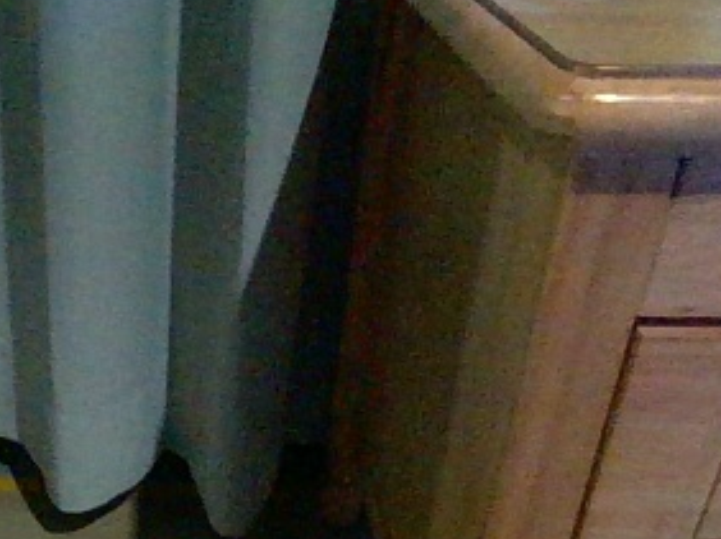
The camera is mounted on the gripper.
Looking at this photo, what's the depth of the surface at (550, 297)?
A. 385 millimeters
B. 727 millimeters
A
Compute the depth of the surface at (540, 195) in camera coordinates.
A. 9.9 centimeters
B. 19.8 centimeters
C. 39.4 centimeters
C
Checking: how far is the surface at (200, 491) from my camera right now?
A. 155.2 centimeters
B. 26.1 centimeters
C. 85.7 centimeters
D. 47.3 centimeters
C
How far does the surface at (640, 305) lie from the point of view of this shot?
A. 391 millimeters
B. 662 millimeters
A
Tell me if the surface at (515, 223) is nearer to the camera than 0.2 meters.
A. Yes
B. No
B
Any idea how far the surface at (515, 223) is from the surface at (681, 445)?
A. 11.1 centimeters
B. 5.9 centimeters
A
